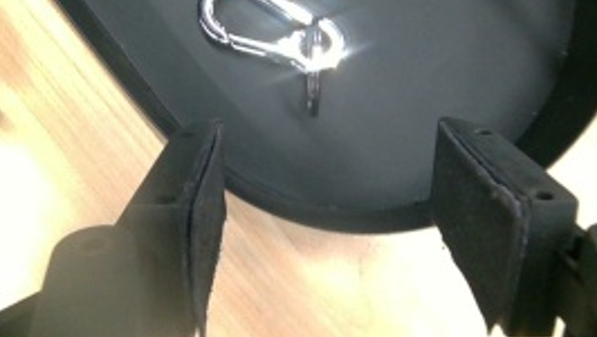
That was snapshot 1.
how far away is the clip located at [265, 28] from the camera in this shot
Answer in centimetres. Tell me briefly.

Approximately 15.8 cm.

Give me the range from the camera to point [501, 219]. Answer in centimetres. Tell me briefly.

Roughly 7.6 cm from the viewpoint.

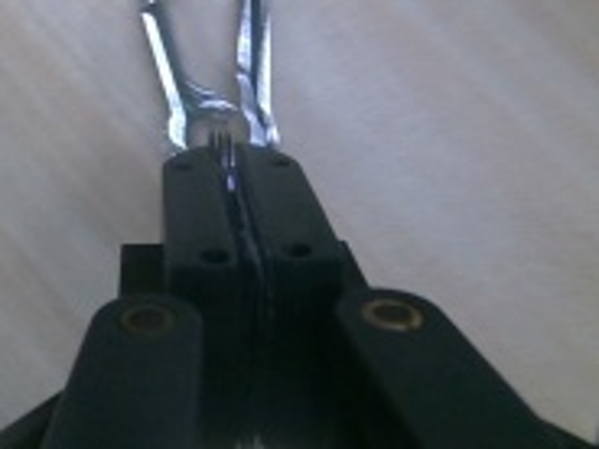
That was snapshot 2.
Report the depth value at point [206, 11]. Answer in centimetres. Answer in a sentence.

The depth is 12.9 cm.

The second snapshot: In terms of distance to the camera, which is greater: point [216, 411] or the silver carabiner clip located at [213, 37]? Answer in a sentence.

The silver carabiner clip located at [213, 37] is farther.

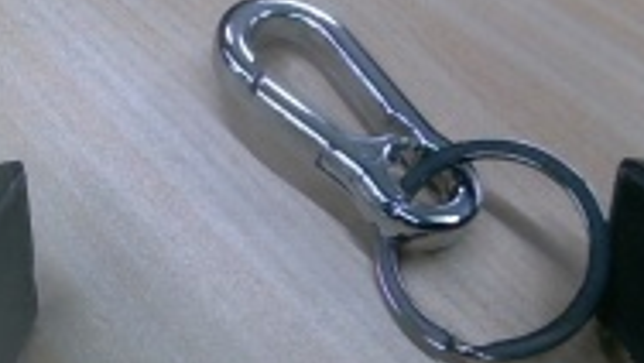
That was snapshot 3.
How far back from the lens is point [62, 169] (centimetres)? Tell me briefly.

Somewhere near 11.1 cm.

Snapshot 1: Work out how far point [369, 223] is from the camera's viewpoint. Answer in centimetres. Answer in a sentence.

Its depth is about 14.8 cm.

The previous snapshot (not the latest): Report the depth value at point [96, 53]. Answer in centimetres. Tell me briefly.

Close to 12.7 cm.

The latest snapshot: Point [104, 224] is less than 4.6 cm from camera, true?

no

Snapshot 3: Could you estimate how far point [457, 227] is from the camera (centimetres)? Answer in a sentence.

The depth is 11.0 cm.

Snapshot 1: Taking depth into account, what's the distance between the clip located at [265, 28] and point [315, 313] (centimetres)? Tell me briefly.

roughly 9.6 cm

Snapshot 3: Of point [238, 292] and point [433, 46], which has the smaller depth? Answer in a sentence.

I'd say point [238, 292].

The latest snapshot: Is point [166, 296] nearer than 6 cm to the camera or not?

no

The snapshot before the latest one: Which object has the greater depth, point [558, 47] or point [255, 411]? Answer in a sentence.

Point [558, 47] is the more distant one.

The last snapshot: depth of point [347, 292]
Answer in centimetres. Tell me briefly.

Roughly 10.6 cm.

